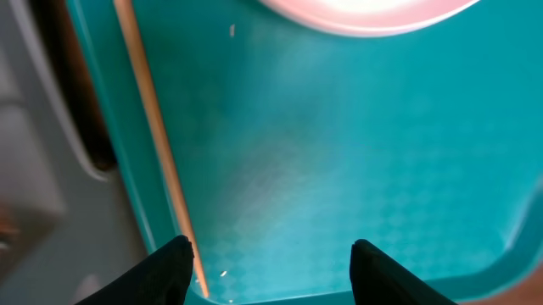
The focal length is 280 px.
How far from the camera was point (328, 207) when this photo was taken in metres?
0.20

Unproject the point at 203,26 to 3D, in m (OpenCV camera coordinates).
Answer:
(-0.035, -0.063, 0.137)

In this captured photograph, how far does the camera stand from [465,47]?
157 mm

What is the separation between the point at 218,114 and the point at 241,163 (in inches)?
1.34

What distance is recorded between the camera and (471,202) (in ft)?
0.69

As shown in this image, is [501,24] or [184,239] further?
[501,24]

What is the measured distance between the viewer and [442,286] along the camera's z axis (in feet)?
0.81

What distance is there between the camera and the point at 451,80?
0.17 metres

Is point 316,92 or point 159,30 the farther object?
point 316,92

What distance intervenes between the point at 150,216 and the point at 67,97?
0.08 metres

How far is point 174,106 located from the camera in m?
0.15

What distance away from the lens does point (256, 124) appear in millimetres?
163

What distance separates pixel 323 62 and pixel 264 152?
2.49 inches

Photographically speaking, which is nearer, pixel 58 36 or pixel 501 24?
pixel 58 36

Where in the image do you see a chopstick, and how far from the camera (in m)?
(157, 145), 0.158 m

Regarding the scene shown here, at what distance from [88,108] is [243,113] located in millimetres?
80

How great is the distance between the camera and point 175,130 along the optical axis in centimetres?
15.9

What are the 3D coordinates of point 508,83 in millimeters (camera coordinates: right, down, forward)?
(147, -44, 170)
